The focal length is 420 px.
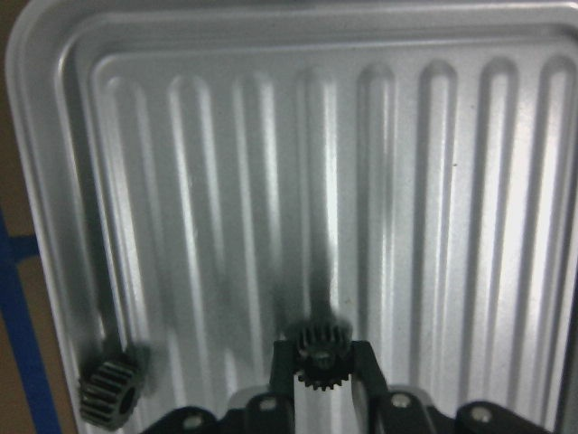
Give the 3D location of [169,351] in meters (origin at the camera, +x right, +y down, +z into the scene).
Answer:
(-0.046, 0.050, 0.158)

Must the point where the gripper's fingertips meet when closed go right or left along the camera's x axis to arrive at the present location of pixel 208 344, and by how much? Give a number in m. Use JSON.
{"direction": "left", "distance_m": 0.043}

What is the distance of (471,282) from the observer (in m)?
0.16

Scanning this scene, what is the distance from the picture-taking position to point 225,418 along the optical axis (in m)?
0.11

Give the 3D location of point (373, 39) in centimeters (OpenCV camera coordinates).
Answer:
(2.6, -5.7, 13.4)

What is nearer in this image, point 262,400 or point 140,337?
point 262,400

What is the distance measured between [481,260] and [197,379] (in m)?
0.12

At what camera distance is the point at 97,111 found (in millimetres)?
135

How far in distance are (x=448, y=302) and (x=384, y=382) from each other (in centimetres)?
5.3

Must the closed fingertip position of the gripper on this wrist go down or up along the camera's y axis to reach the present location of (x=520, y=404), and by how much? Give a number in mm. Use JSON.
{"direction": "down", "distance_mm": 20}

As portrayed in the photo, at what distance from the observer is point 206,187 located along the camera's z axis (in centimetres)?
14.4

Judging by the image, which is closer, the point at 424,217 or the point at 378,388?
the point at 378,388

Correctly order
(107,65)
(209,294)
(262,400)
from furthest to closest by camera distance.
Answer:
(209,294), (107,65), (262,400)

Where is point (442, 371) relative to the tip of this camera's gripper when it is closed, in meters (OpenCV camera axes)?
(0.048, 0.003, 0.006)

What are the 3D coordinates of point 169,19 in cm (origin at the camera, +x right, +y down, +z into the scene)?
(-3.7, -6.1, 12.9)

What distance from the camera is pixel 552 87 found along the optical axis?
0.462ft

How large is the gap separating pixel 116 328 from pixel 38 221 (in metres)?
0.05

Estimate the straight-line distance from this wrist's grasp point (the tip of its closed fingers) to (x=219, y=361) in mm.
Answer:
39

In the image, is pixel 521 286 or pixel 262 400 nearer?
pixel 262 400

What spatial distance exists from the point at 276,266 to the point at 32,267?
87 millimetres

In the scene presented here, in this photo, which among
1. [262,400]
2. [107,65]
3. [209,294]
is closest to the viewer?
[262,400]

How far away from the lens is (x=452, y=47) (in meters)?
0.14

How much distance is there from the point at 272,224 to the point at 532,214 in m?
0.09

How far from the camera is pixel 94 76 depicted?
13.2 centimetres

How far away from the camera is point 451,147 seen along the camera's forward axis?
0.473ft

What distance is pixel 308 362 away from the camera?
0.14 metres

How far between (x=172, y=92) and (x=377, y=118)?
6.8 centimetres
